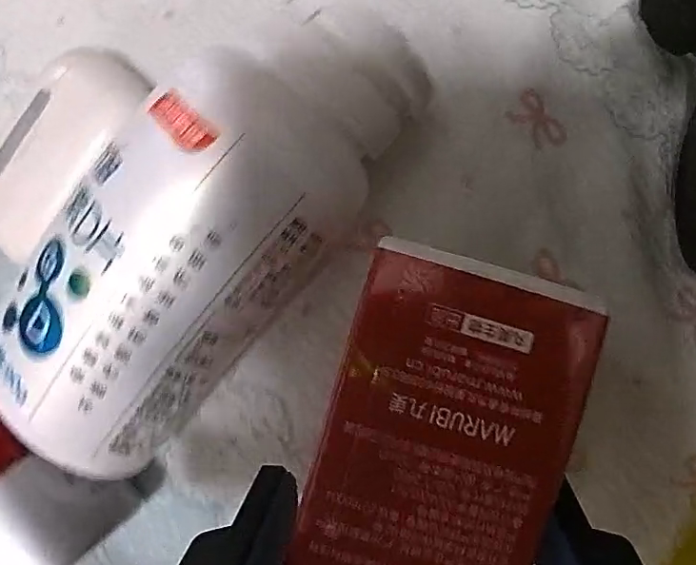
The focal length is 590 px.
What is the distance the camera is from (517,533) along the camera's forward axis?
3.35 inches

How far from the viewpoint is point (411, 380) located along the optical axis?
3.61 inches

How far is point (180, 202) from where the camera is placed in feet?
0.310

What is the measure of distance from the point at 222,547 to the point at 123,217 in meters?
0.058

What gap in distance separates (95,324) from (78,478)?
0.035 metres

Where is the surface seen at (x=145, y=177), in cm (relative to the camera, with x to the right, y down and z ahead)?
(-3.5, -1.9, 9.7)

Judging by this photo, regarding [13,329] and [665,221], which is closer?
[13,329]

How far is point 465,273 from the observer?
9.2 cm

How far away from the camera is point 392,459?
0.090 metres

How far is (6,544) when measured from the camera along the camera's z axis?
100 millimetres

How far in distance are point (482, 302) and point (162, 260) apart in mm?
53

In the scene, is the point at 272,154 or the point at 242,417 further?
the point at 242,417

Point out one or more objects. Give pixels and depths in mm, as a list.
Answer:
- red MARUBI box (423, 514): 88 mm
- white pill bottle (155, 284): 96 mm

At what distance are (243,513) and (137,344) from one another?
0.035 meters

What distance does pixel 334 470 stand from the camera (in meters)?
0.092

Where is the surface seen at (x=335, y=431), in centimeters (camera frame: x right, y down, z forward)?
(-0.2, 2.4, 9.3)

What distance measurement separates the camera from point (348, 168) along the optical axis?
10.5cm
